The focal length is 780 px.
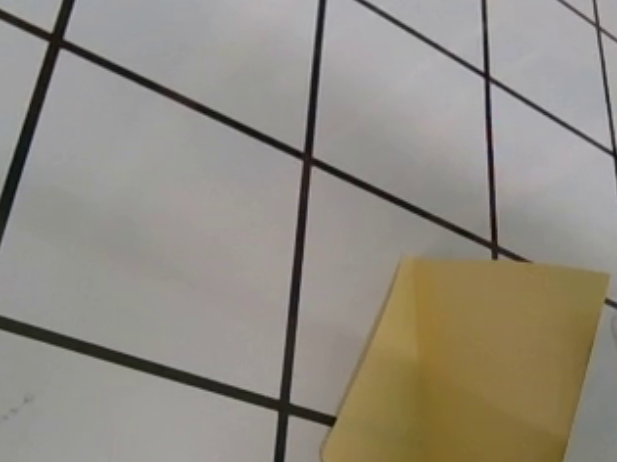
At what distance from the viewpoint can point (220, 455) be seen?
227 mm

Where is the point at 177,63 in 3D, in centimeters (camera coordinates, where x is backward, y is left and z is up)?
(-28.3, 4.7, 6.0)

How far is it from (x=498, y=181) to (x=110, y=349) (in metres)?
0.213

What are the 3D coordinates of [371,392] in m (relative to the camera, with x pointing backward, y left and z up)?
(-0.270, -0.022, -0.057)

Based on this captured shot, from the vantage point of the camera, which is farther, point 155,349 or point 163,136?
point 163,136

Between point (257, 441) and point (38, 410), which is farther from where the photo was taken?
point (257, 441)

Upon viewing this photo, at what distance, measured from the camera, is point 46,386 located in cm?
20.7

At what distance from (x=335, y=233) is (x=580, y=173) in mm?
181

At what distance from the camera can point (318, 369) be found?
0.262m

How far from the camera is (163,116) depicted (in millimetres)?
270

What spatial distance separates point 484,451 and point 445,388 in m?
0.028

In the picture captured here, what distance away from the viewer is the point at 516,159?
38.2 centimetres

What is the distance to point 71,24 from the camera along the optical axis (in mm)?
264

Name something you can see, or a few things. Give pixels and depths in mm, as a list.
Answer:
- yellow paper (453,410): 277 mm

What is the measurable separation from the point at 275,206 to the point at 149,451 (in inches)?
4.03

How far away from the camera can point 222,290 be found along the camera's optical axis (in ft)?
0.830

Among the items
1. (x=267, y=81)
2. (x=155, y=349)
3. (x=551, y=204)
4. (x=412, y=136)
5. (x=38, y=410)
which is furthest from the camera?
(x=551, y=204)

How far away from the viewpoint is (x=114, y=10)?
27.7 centimetres
